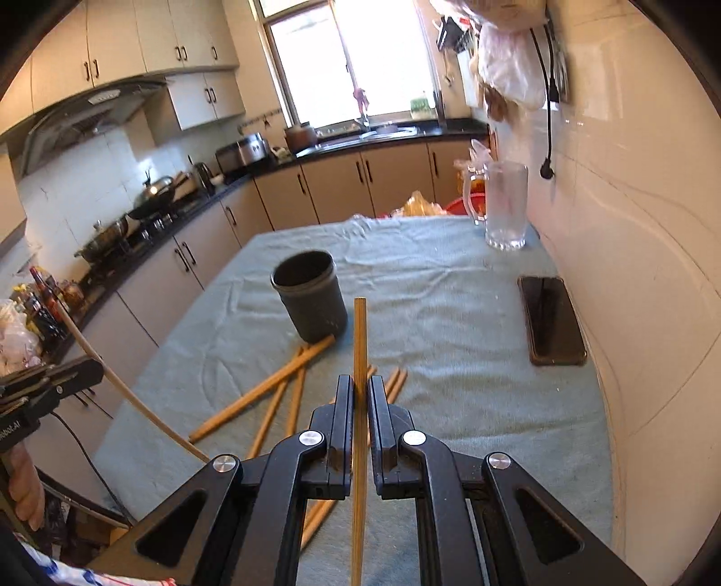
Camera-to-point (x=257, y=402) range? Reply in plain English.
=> About 12.5 in.
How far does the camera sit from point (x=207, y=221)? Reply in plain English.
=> 48.9 in.
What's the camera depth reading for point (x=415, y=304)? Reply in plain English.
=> Close to 15.4 in.
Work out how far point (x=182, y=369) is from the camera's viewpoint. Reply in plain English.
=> That's 15.3 in.
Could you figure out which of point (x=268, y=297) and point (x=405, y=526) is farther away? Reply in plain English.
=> It's point (x=268, y=297).
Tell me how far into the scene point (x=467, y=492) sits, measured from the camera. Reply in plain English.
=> Estimated at 2.4 in.
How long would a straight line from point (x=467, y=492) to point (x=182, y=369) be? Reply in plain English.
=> 18.0 in or so.
